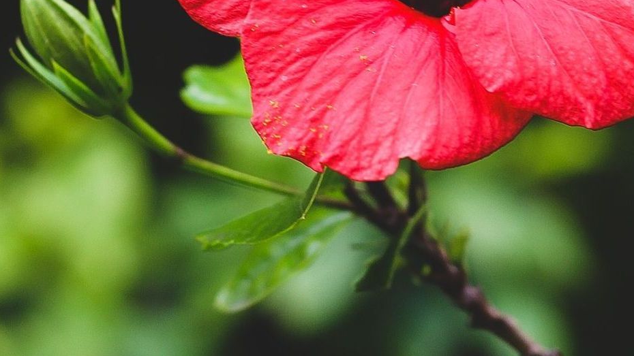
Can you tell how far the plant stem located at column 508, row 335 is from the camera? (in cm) roughly 46.2 centimeters
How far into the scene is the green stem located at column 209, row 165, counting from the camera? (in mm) roughly 436 millimeters
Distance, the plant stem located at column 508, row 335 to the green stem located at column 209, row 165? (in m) roughly 0.071 meters
